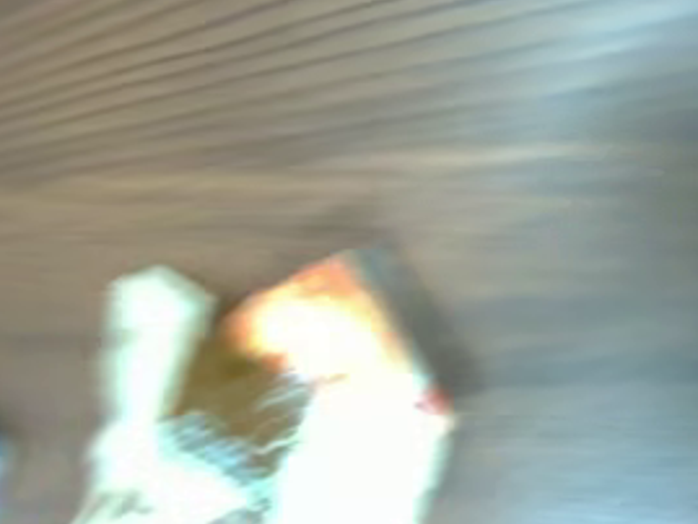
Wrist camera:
In camera coordinates, the surface at (66, 125) has a depth of 14.2 inches.
Depth-wise, the surface at (452, 382) exceeds the surface at (603, 37) by 2.3 inches.
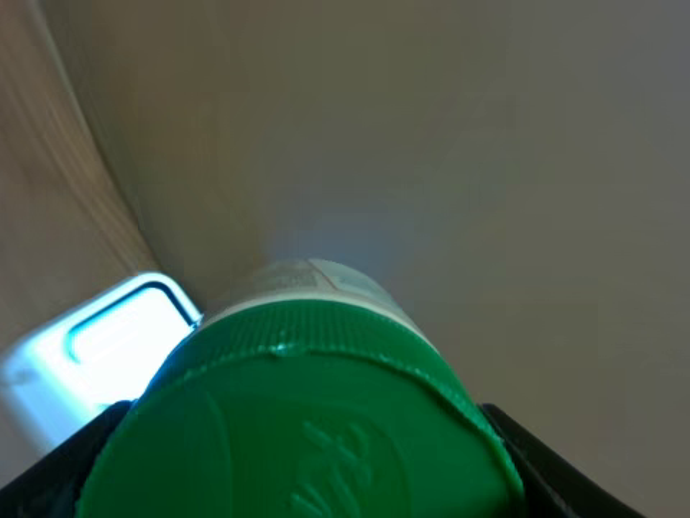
In camera coordinates, the surface at (597, 420) has a depth of 10.8 inches.
Depth-wise, the surface at (17, 174) exceeds the surface at (368, 272) by 2.7 inches.
